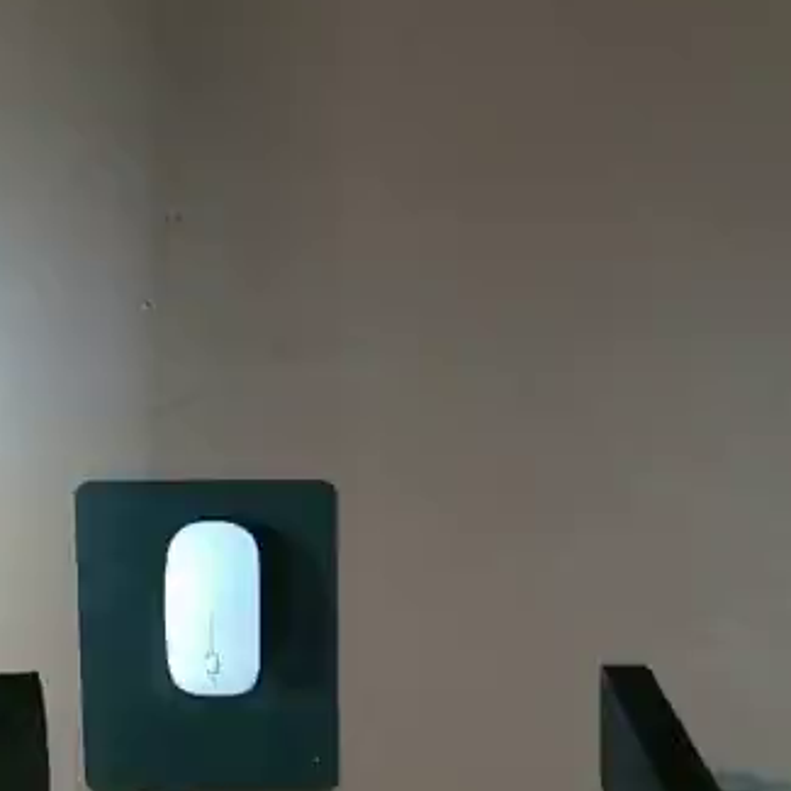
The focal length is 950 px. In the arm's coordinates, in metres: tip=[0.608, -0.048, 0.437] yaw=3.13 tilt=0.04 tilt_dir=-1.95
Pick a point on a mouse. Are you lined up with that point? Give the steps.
Mouse: pixel (212, 604)
Spot straight below the gripper: (362, 375)
Gap right in the image: about -0.090 m
Gap up in the image: about -0.135 m
Image right, in the arm's axes = (cos(yaw), sin(yaw)) = (cos(3.13), sin(3.13)) = (-1.000, 0.012)
Image up, in the arm's axes = (-sin(yaw), cos(yaw)) = (-0.012, -1.000)
Move = gap right * image right + gap up * image up = -0.090 * (-1.000, 0.012) + (-0.135) * (-0.012, -1.000) = (0.092, 0.134) m
Goal = tip + move = (0.608, -0.048) + (0.092, 0.134) = (0.700, 0.086) m
Length of the move = sqrt(0.092^2 + 0.134^2) = 0.163 m
Lined up (within 0.02 m)? 0.163 >= 0.02, so no
